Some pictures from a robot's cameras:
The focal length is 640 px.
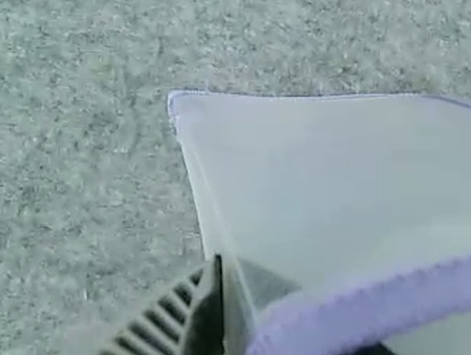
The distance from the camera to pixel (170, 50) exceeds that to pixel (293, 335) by 20.7 centimetres.
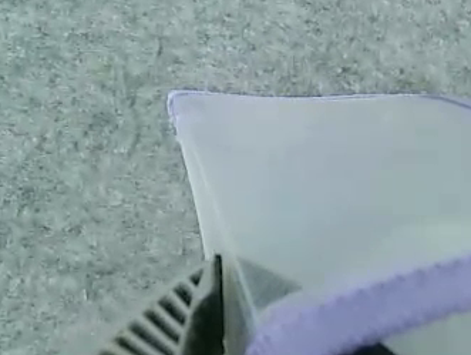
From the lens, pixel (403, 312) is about 9.4 centimetres away.
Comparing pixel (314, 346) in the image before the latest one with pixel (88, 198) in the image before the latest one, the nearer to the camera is pixel (314, 346) in the image before the latest one.
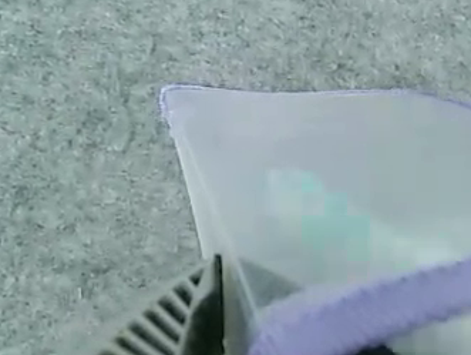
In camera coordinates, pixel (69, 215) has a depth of 27.1 centimetres.
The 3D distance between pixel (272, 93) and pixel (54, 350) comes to 14.3 centimetres.
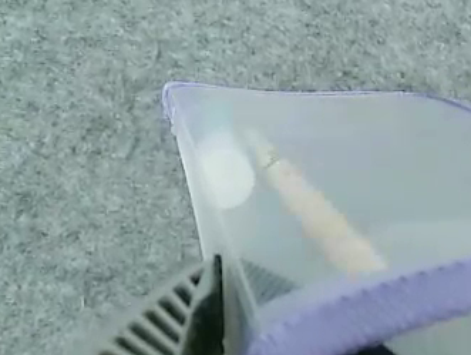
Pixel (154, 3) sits 30.6 centimetres from the camera.
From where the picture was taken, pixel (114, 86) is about 29.0 centimetres away.
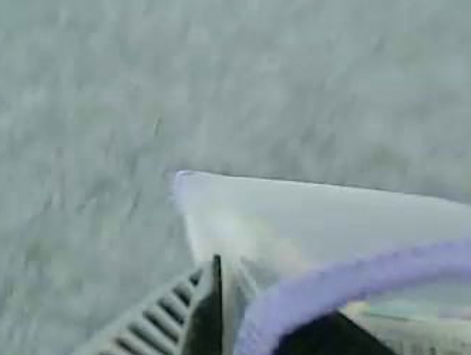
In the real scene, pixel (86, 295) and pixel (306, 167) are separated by 12.8 centimetres, point to point.
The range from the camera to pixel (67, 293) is 28.8 centimetres.
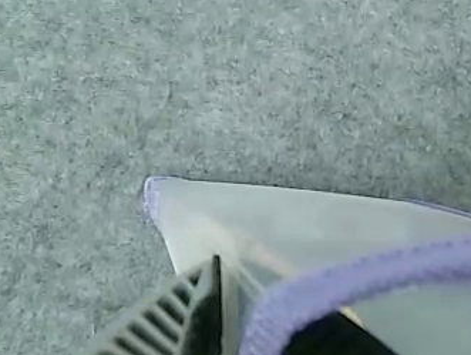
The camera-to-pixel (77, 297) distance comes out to 28.2 centimetres.
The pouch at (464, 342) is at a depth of 30.4 centimetres.
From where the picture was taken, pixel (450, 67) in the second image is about 32.5 centimetres away.
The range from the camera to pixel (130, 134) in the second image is 28.7 centimetres.
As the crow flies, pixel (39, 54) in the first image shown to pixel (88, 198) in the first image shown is 7.0 centimetres.
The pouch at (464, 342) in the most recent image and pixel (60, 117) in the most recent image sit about 21.9 centimetres from each other.
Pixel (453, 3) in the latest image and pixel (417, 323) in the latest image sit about 18.3 centimetres from each other.
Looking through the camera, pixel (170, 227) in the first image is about 27.8 centimetres away.
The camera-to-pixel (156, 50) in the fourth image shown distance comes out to 29.9 centimetres.
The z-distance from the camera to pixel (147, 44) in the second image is 30.1 centimetres.
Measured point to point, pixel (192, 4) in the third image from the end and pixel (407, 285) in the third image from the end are 24.4 centimetres apart.
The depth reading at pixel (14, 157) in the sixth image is 29.6 centimetres.
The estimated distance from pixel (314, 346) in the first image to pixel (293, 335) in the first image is 0.4 centimetres.
